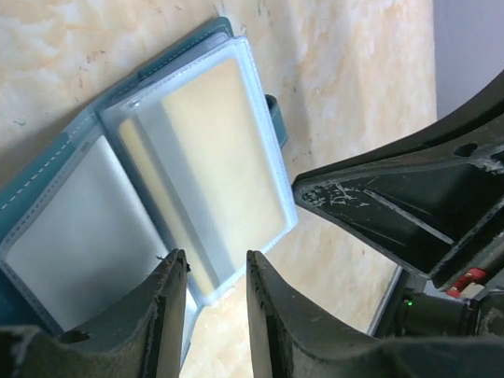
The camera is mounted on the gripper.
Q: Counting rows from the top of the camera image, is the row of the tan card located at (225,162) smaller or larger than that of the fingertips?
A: smaller
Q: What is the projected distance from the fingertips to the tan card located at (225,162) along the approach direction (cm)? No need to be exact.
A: 4 cm
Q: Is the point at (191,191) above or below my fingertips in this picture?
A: above
